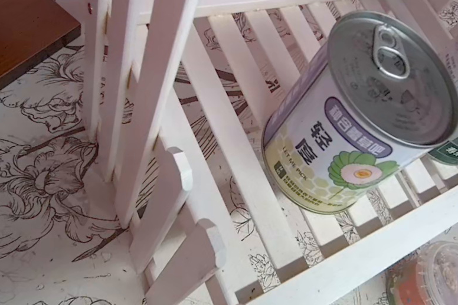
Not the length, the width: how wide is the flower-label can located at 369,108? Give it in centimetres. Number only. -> 6.4
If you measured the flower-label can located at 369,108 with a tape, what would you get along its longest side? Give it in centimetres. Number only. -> 10.9
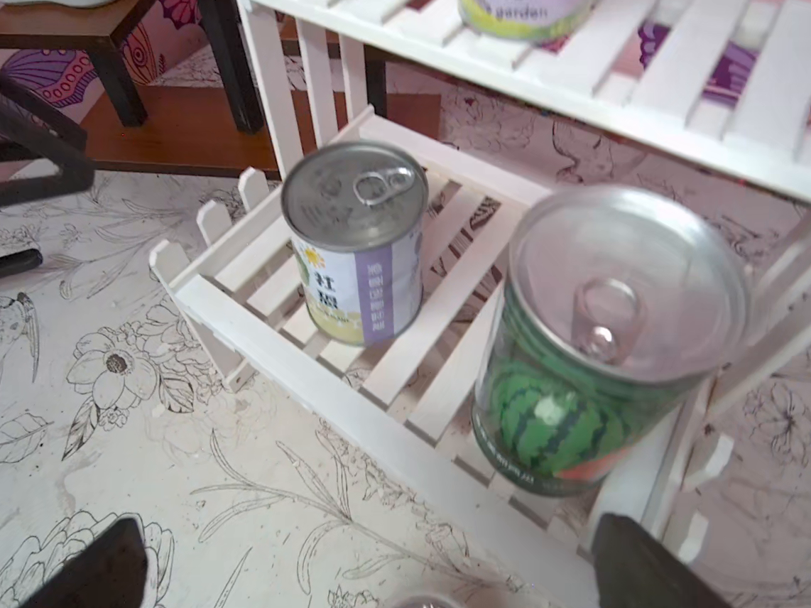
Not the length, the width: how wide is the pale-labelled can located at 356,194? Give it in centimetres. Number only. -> 6.3
